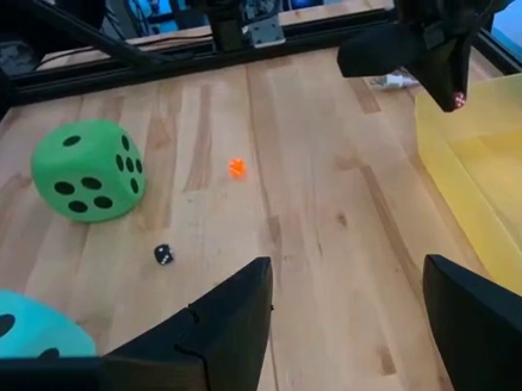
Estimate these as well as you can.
Prompt: Which way, up or down in the image, would the tiny black cube at (163, 255) have to slide to end up at the bright green die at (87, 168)?
Response: Up

Prompt: As seen in the frame, on which horizontal side of the bright green die are the fingertips?
Response: Right

Prompt: What sideways direction in this view does the tiny black cube at (163, 255) need to be moved for it to be in line with the gripper?
Response: Right

Prompt: Suppose the gripper extends 19 cm forward. Do the fingertips end up beyond the point level with the bright green die?
Response: No

